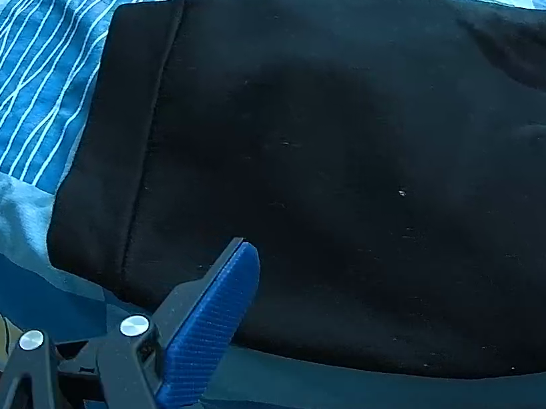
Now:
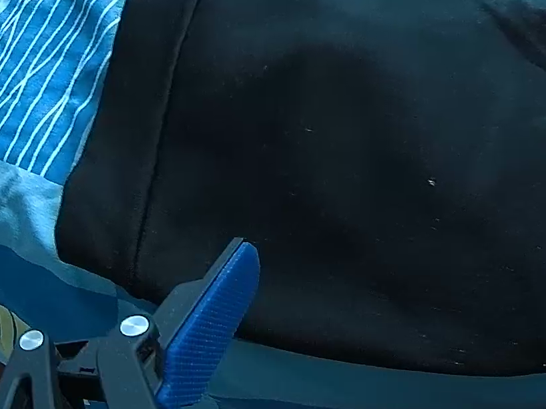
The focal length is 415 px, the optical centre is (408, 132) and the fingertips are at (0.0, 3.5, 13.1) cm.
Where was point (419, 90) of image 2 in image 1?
[396, 103]
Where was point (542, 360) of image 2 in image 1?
[516, 364]
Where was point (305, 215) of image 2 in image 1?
[290, 225]
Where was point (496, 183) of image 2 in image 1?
[475, 193]
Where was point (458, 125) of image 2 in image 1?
[435, 137]
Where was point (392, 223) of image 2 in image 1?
[374, 232]
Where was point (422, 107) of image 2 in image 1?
[400, 120]
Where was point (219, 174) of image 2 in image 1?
[204, 184]
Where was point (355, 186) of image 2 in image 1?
[337, 196]
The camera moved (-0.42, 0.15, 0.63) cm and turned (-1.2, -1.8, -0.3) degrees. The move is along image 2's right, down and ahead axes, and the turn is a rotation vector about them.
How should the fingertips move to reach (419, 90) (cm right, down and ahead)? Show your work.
Match in image 1: (396, 103)
Lens distortion: small
Without the rotation = (396, 103) rotated by (1.2, 1.8, 0.3) degrees = (409, 94)
Parallax in x = 409 - 419 = -10 px
Pixels from centre = 409 - 408 = 1 px
Depth = (focal length * move right - pixels from centre * move ahead) / parallax = (415 * (-0.42) - 1 * 0.63) / (-10) = (-174.3 - 0.63) / (-10) = -174.93 / (-10) = 17.5 cm
Right of the camera = (x - centre x) * depth / focal length = (419 - 408) * 17.5 / 415 = 0.5 cm
Down from the camera = (y - centre y) * depth / focal length = (90 - 132) * 17.5 / 415 = -1.8 cm
From the fingertips = (right, down, depth) - fingertips = (0.5, -1.8, 17.5) - (0.0, 3.5, 13.1) = (0.5, -5.3, 4.4) cm
Between the fingers? no
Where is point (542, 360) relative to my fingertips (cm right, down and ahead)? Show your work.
Match in image 1: (516, 364)
Lens distortion: too large to triangulate
Depth by eye: about 13.6 cm
Right of the camera: about 5.1 cm
Down from the camera: about 8.8 cm
From the fingertips = (right, down, depth) - fingertips = (5.1, 8.8, 13.6) - (0.0, 3.5, 13.1) = (5.1, 5.3, 0.5) cm
Between the fingers? no
